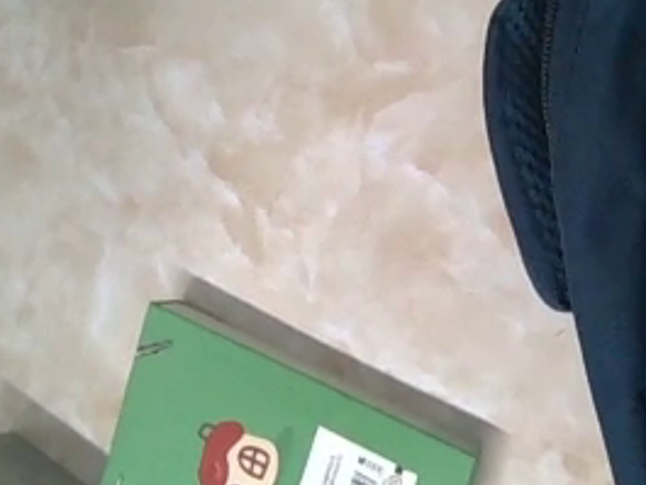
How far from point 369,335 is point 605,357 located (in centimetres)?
13.0

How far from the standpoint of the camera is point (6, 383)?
45.9 centimetres

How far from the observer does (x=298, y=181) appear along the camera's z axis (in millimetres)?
361

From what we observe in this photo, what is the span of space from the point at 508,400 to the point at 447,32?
4.93 inches

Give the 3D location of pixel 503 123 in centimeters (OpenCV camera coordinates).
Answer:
(4.8, -3.2, 25.1)

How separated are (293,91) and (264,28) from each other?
3.0 centimetres

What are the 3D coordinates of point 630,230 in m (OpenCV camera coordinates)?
(0.073, -0.003, 0.220)

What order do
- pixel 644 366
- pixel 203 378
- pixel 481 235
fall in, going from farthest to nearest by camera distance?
pixel 203 378 → pixel 481 235 → pixel 644 366

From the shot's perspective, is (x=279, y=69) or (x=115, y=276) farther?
(x=115, y=276)

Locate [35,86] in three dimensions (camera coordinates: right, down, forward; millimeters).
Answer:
(-129, -72, 458)

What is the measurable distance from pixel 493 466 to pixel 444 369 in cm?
3.5

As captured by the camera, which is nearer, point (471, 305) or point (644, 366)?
point (644, 366)

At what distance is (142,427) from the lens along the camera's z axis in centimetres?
37.9

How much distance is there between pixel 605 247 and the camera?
0.22m

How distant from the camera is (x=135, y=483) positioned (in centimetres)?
38.0

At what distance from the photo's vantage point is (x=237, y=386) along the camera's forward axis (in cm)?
35.4

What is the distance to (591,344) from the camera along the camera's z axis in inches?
8.77

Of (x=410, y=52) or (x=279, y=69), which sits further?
(x=279, y=69)

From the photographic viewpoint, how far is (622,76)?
0.723 ft

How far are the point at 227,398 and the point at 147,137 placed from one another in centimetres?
12.0

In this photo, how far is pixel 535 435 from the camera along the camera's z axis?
0.982 feet

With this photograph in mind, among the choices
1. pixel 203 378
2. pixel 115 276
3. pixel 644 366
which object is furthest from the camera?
pixel 115 276

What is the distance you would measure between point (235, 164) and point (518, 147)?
0.16 meters
